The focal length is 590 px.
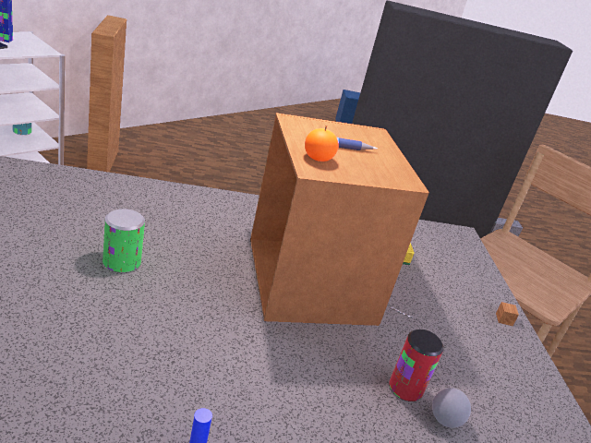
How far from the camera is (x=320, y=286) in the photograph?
1.136 meters

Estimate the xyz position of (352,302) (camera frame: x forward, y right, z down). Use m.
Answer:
(1.172, 0.114, 0.162)

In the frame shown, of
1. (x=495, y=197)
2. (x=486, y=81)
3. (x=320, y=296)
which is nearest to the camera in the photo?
(x=320, y=296)

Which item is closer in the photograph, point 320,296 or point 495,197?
point 320,296

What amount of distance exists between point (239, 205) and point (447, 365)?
660 mm

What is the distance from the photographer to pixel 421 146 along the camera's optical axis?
2415mm

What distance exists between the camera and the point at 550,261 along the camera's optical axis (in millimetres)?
2245

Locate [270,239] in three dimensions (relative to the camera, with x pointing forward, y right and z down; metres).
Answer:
(1.394, -0.059, 0.043)

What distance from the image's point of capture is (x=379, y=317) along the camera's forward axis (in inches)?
47.61

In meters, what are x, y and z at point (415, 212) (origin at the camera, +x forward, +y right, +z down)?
(1.076, 0.221, -0.016)

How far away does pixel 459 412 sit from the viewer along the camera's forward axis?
984 mm

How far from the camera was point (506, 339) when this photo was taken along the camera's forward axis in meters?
1.270

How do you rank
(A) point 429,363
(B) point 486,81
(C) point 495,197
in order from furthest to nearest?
(C) point 495,197 → (B) point 486,81 → (A) point 429,363

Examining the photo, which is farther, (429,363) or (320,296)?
(320,296)

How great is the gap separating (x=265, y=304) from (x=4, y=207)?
2.000 feet

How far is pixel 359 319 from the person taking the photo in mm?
1202

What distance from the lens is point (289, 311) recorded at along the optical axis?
115.8cm

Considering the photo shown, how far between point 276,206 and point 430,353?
1.695 ft

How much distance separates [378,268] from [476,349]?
0.296 metres

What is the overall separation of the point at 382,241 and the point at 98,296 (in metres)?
0.544

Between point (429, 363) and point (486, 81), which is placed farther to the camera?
point (486, 81)

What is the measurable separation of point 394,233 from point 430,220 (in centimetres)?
157.7

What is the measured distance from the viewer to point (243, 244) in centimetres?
137.3
